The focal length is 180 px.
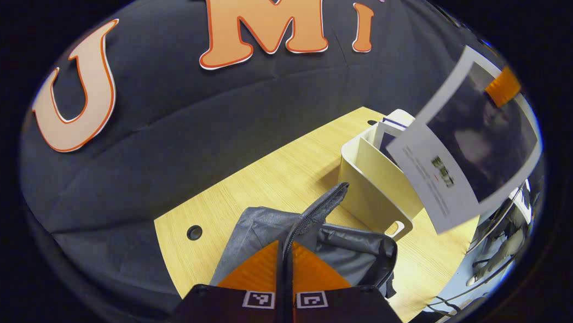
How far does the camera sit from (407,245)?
32.6 cm

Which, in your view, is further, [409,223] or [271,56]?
[271,56]

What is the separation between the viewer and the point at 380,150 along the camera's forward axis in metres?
0.402

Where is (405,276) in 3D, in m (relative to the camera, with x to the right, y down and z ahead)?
(0.301, 0.308, 0.263)

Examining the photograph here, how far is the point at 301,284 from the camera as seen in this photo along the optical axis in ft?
0.239

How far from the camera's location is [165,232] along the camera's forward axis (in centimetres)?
43.6

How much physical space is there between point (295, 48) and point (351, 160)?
0.368 m

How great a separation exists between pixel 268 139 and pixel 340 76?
38.5 cm

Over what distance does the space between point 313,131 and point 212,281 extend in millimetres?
721

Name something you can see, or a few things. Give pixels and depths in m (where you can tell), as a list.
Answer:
- table (259,187): 0.552 m
- grey schoolbag (347,247): 0.338 m
- bookshelf (377,185)

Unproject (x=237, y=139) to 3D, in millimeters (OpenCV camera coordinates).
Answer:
(-144, -75, 502)

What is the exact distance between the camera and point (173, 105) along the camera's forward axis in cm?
29.7

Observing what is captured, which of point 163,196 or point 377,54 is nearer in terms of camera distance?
point 163,196

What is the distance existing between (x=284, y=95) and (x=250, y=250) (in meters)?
0.485

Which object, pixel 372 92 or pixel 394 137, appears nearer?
pixel 394 137

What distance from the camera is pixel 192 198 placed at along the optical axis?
1.768 ft

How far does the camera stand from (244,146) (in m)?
0.546

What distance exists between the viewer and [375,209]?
1.126 ft
